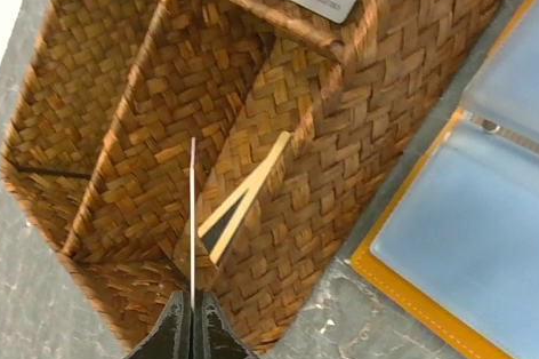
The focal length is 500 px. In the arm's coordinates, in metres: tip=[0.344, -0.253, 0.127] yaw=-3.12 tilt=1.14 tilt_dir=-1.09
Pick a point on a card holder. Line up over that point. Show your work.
Card holder: pixel (517, 248)
Going straight down, the gripper lands at: (362, 290)
Error right in the picture: about 0.065 m
Error up in the picture: about 0.017 m
Picture right, in the arm's axes = (cos(yaw), sin(yaw)) = (cos(-3.12), sin(-3.12)) = (-1.000, -0.022)
Picture up, in the arm's axes = (-sin(yaw), cos(yaw)) = (0.022, -1.000)
Move = error right * picture right + error up * picture up = 0.065 * (-1.000, -0.022) + 0.017 * (0.022, -1.000) = (-0.065, -0.018) m
Goal = tip + move = (0.344, -0.253) + (-0.065, -0.018) = (0.279, -0.271) m
Distance to move = sqrt((-0.065)^2 + (-0.018)^2) = 0.067 m
Lined up before the move (within 0.02 m)? 0.067 >= 0.02, so no
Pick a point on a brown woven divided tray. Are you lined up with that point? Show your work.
Brown woven divided tray: pixel (180, 57)
Going straight down, the gripper lands at: (362, 290)
Error right in the picture: about -0.056 m
Error up in the picture: about 0.108 m
Picture right, in the arm's axes = (cos(yaw), sin(yaw)) = (cos(-3.12), sin(-3.12)) = (-1.000, -0.022)
Picture up, in the arm's axes = (-sin(yaw), cos(yaw)) = (0.022, -1.000)
Move = error right * picture right + error up * picture up = -0.056 * (-1.000, -0.022) + 0.108 * (0.022, -1.000) = (0.058, -0.107) m
Goal = tip + move = (0.344, -0.253) + (0.058, -0.107) = (0.402, -0.360) m
Distance to move = sqrt(0.058^2 + (-0.107)^2) = 0.122 m
Lined up (within 0.02 m)? 0.122 >= 0.02, so no
